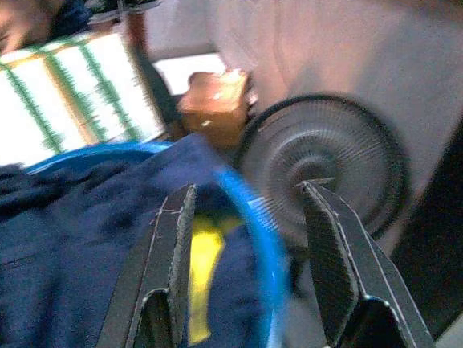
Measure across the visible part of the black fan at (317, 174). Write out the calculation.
Actual size ≈ 26.3 cm
Opposite edges: (267, 208), (388, 128)
Size in pixels = sqrt((388 - 267)^2 + (208 - 128)^2) = 145 px
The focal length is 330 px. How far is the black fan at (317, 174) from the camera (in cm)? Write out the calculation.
Depth = focal length * actual size / size in pixels = 330 * 26.3 / 145 = 59.9 cm
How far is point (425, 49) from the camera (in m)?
0.539
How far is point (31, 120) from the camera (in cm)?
39.8
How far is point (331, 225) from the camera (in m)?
0.081
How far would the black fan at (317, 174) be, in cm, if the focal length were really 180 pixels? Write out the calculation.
Depth = focal length * actual size / size in pixels = 180 * 26.3 / 145 = 32.6 cm
